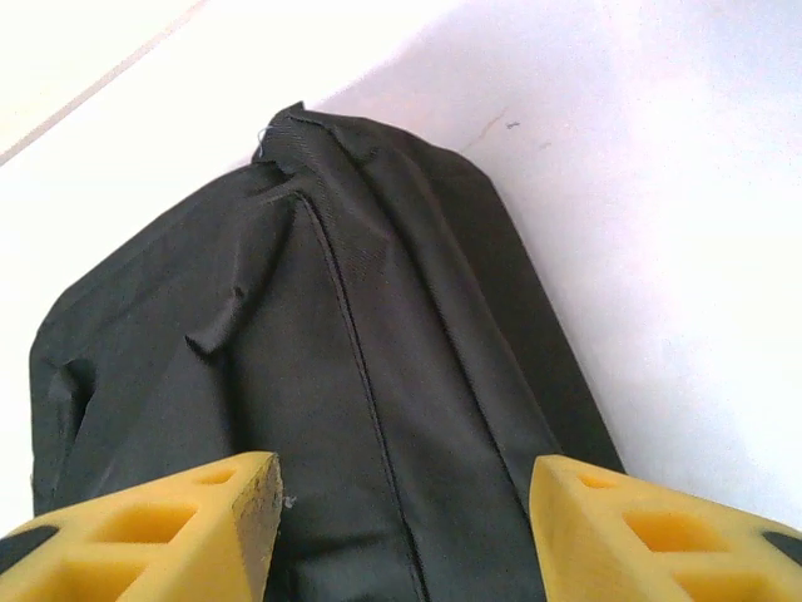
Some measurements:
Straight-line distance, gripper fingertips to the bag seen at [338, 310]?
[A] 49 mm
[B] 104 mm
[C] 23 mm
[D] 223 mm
[B]

